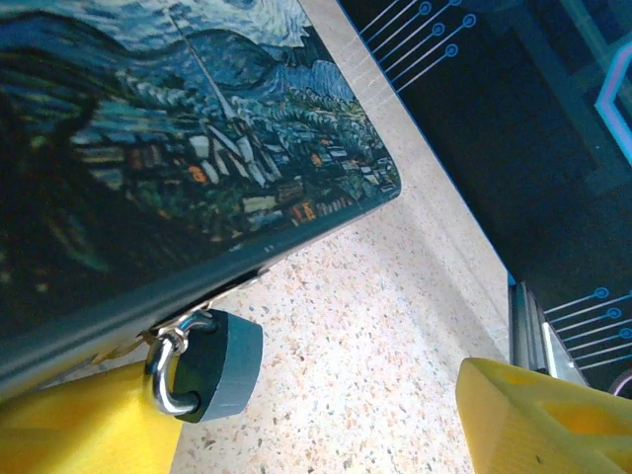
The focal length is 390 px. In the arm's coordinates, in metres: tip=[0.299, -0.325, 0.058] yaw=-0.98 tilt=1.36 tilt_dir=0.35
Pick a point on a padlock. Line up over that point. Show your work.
Padlock: at (211, 363)
Spot straight below the gripper: (206, 423)
Offset right in the image ≈ -0.024 m
Offset up in the image ≈ -0.002 m
Image right, in the arm's axes = (cos(yaw), sin(yaw)) = (cos(-0.98), sin(-0.98)) = (0.557, -0.830)
Image up, in the arm's axes = (-sin(yaw), cos(yaw)) = (0.830, 0.557)
Move = offset right · image right + offset up · image up = -0.024 · (0.557, -0.830) + (-0.002) · (0.830, 0.557) = (-0.015, 0.019) m
New position = tip + move = (0.299, -0.325) + (-0.015, 0.019) = (0.284, -0.306) m
Length of the move = √((-0.015)² + 0.019²) = 0.024 m
Lined up already (within 0.02 m)? 0.024 ≥ 0.02, so no
